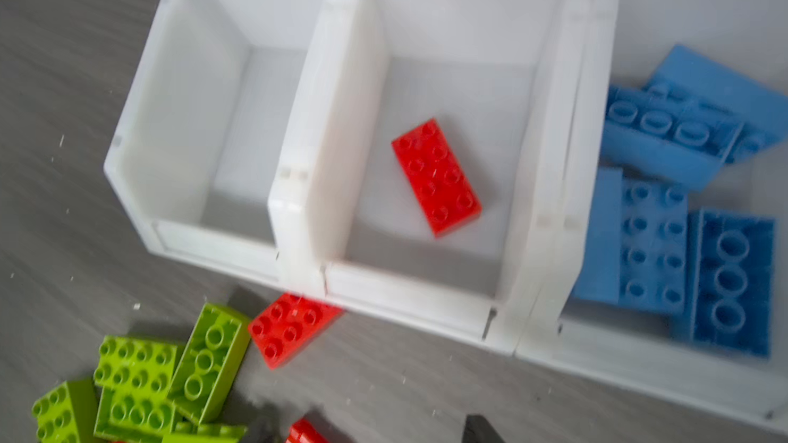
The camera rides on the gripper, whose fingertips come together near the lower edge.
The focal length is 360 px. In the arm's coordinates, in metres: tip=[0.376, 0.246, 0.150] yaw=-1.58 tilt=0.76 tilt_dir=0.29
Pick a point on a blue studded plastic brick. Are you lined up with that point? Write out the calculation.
Blue studded plastic brick: pixel (730, 252)
Going straight down, the gripper lands at: (426, 374)
Offset right in the image ~ 0.156 m
Offset up in the image ~ 0.059 m
Image right, in the arm's axes = (cos(yaw), sin(yaw)) = (cos(-1.58), sin(-1.58)) = (-0.009, -1.000)
Image up, in the arm's axes = (-sin(yaw), cos(yaw)) = (1.000, -0.009)
Move = offset right * image right + offset up * image up = 0.156 * (-0.009, -1.000) + 0.059 * (1.000, -0.009) = (0.058, -0.157) m
New position = tip + move = (0.376, 0.246) + (0.058, -0.157) = (0.434, 0.089) m
Length of the move = sqrt(0.058**2 + (-0.157)**2) = 0.167 m
Lined up (within 0.02 m)? 0.167 >= 0.02, so no
